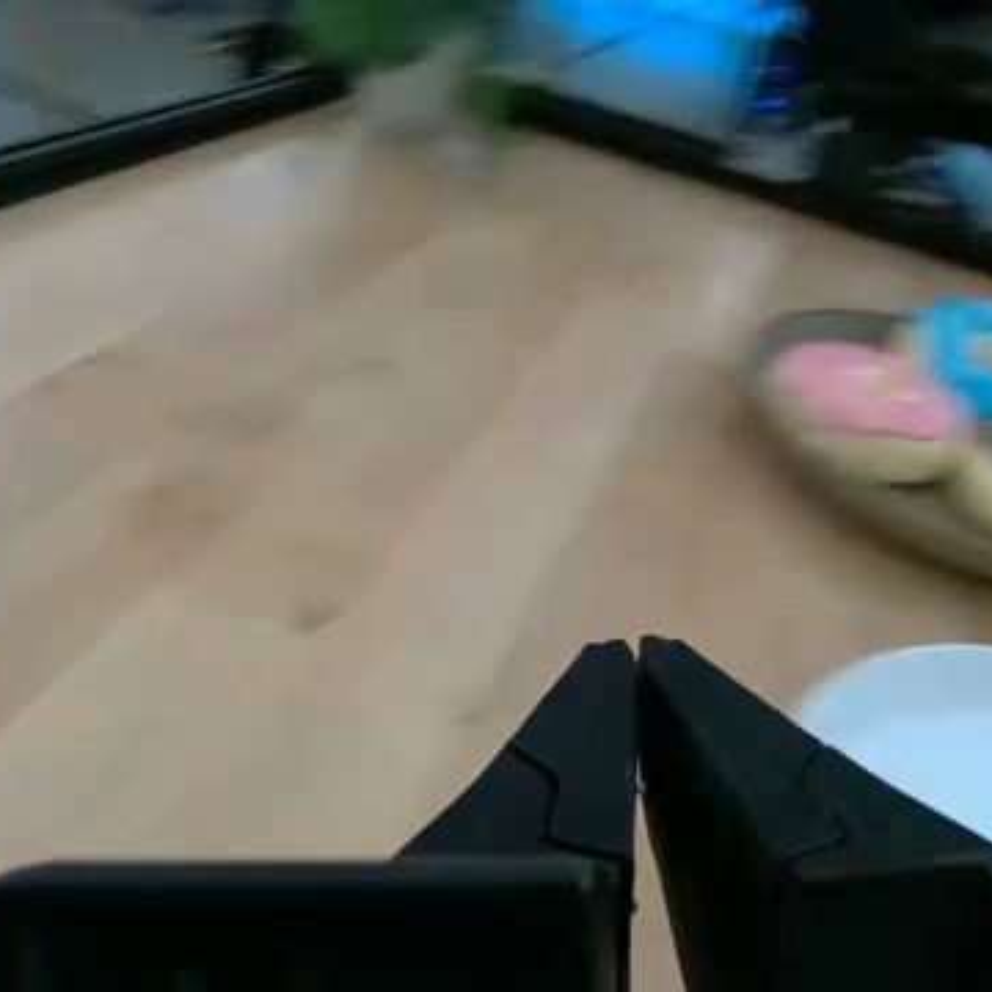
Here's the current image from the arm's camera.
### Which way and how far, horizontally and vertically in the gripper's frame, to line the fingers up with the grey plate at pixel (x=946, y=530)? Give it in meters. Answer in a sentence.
The sideways and vertical offset from the gripper's axis to the grey plate at pixel (x=946, y=530) is 0.138 m to the right and 0.066 m down.

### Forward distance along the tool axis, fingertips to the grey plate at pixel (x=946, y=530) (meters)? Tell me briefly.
Approx. 0.210 m.

